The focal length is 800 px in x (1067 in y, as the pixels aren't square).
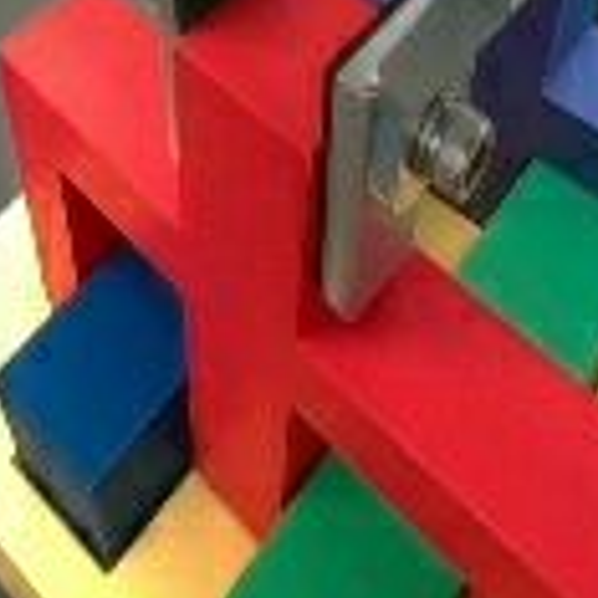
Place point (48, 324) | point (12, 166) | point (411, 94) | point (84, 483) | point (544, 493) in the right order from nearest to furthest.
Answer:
point (411, 94) < point (544, 493) < point (84, 483) < point (48, 324) < point (12, 166)

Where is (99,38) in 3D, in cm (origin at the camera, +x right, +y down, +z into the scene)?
(-4.5, -4.4, 18.1)

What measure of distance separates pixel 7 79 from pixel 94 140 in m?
0.032

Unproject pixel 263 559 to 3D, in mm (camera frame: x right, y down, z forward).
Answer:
(-8, 41, 167)

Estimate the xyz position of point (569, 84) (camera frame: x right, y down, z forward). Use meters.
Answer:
(0.072, -0.043, 0.221)

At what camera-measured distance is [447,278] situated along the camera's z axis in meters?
0.153

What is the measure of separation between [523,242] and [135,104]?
0.104 metres

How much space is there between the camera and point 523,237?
0.213m

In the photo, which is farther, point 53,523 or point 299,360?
point 53,523

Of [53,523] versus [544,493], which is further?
[53,523]

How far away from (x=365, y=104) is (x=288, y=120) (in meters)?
0.018

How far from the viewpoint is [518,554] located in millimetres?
124

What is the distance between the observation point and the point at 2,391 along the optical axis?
187mm

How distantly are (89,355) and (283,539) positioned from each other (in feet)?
0.198

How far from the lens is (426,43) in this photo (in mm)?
111

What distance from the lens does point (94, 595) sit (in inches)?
7.54

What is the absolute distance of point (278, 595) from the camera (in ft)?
0.535

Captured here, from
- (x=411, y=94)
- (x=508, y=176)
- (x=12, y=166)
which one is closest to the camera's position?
(x=411, y=94)

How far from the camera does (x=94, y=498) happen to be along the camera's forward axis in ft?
0.581

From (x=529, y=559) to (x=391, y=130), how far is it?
0.054 meters

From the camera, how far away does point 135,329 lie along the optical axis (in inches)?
7.71
